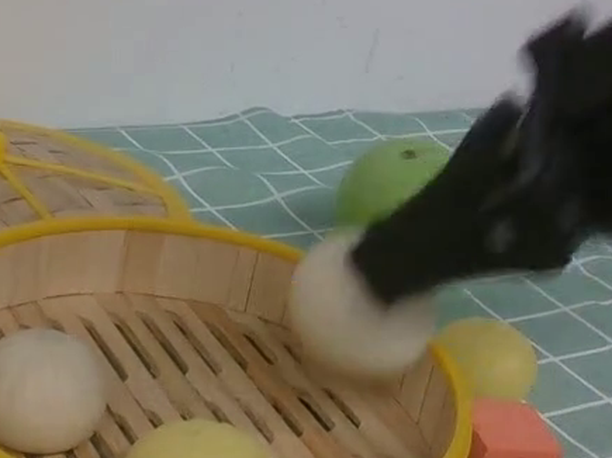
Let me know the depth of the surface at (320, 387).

539 mm

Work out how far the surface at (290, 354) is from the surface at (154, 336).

61 mm

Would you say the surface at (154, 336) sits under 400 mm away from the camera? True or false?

false

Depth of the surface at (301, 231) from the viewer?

739 mm

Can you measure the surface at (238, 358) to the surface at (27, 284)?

98 mm

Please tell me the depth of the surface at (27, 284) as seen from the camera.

545 mm

